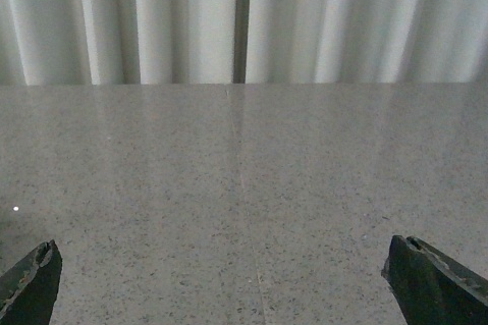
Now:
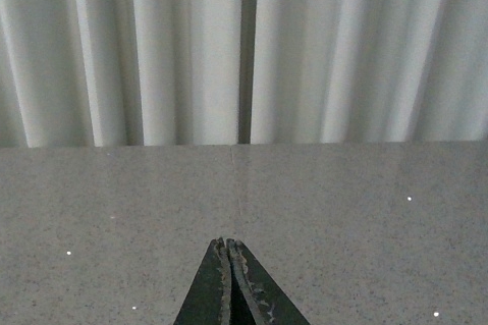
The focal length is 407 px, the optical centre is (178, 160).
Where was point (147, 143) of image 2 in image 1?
[143, 81]
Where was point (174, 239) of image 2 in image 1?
[169, 154]
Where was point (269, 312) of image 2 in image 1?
on the gripper
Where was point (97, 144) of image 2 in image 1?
[94, 82]
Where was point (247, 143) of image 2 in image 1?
[241, 82]
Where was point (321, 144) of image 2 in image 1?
[314, 83]
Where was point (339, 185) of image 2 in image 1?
[331, 115]
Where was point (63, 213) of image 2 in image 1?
[61, 135]
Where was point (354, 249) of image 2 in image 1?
[342, 162]
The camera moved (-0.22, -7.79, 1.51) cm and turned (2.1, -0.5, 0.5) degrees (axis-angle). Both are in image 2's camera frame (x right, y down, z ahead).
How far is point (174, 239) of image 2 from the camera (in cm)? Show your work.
Match in image 1: (169, 154)
Lens distortion: small
Without the rotation = (169, 154) rotated by (-2.1, 0.5, -0.5) degrees = (173, 169)
Disparity in y = 169 − 239 = -70 px
Pixels from centre = 169 − 160 = 9 px
Depth = (focal length × move down − pixels from centre × move ahead) ÷ disparity = (407 × (-7.79) − 9 × 1.51) ÷ (-70) = (-3170.53 − 13.59) ÷ (-70) = -3184.12 ÷ (-70) = 45.5 cm
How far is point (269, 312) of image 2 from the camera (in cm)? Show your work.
Match in image 1: it moves with the camera, so can't triangulate
Depth by eye ≈ 7.2 cm
